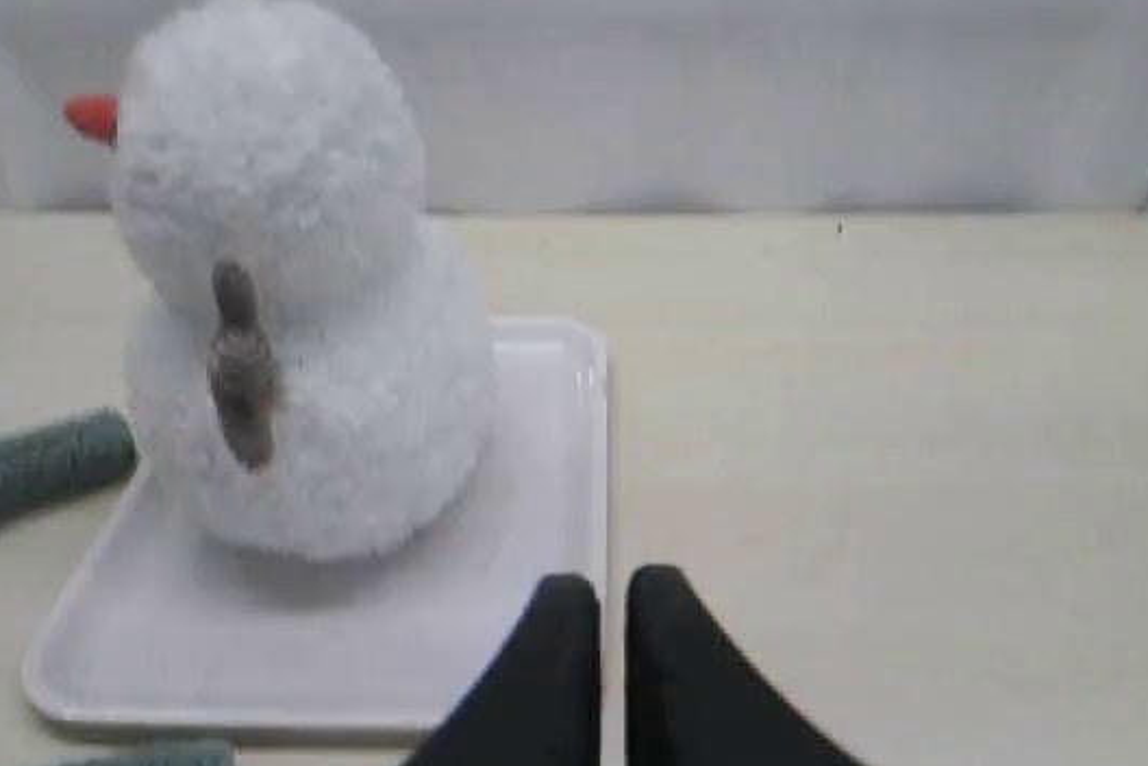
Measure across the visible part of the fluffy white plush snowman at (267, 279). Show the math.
Physical size ≈ 10.3 cm
Opposite edges: (147, 305), (450, 242)
Size in the image = √((450 - 147)² + (305 - 242)²) = 309 px
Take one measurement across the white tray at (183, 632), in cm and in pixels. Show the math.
Physical size ≈ 23.1 cm
Opposite edges: (33, 703), (608, 466)
Size in the image = √((608 - 33)² + (703 - 466)²) = 622 px
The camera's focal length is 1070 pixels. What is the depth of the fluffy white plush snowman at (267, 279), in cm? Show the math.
Distance from the camera = focal length × physical size / size in the image = 1070 × 10.3 / 309 = 35.7 cm
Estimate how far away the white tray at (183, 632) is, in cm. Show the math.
Distance from the camera = focal length × physical size / size in the image = 1070 × 23.1 / 622 = 39.7 cm
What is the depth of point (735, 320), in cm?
57.9
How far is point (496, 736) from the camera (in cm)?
8.1
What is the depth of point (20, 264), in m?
0.633
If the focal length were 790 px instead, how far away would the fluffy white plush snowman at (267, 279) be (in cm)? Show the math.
Distance from the camera = focal length × physical size / size in the image = 790 × 10.3 / 309 = 26.3 cm
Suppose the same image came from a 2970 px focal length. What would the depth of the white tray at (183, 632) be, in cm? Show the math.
Distance from the camera = focal length × physical size / size in the image = 2970 × 23.1 / 622 = 110.3 cm
